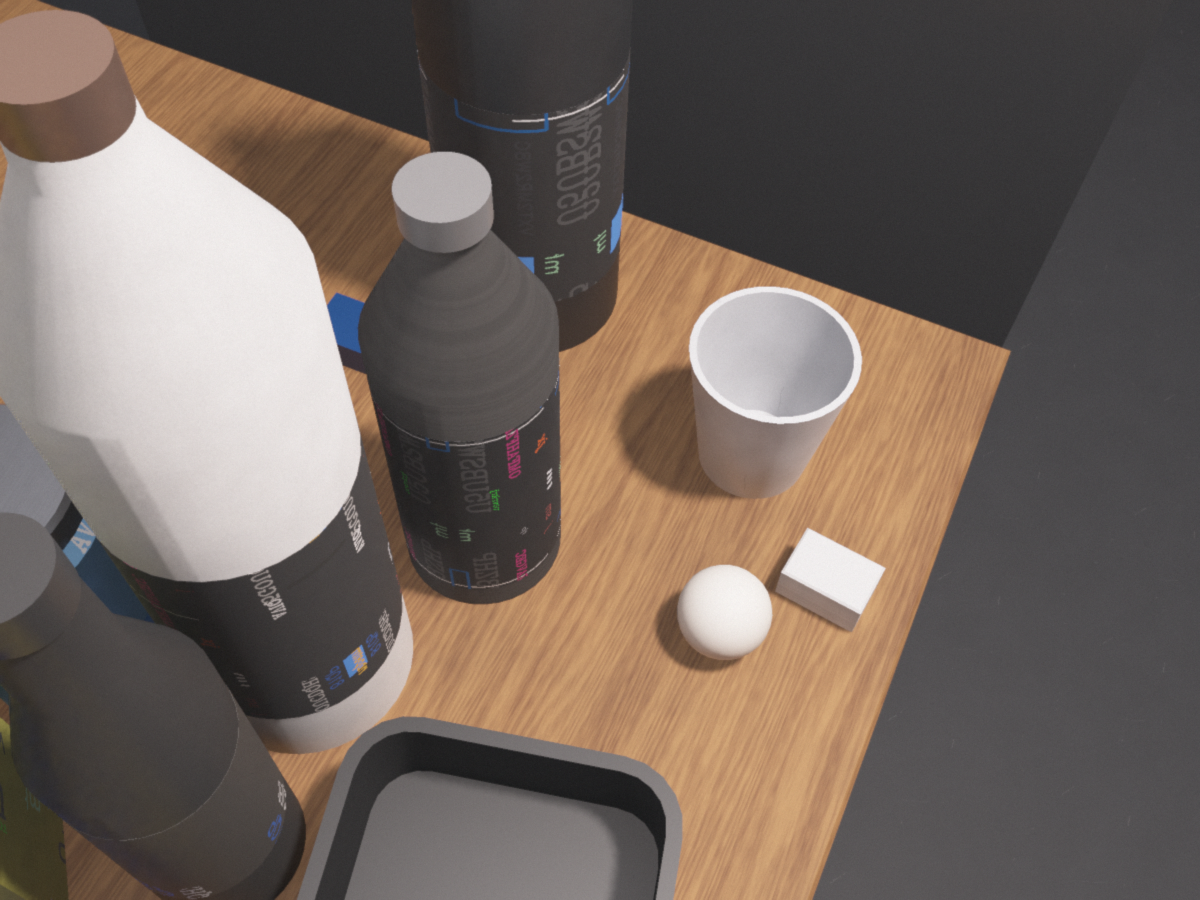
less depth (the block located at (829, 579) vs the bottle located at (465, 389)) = bottle
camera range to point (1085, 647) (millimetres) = 1340
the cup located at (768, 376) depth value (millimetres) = 563
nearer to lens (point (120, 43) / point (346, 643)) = point (346, 643)
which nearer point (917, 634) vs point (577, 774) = point (577, 774)
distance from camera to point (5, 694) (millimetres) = 438
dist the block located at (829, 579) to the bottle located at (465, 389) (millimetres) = 200
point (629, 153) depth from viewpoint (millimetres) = 899
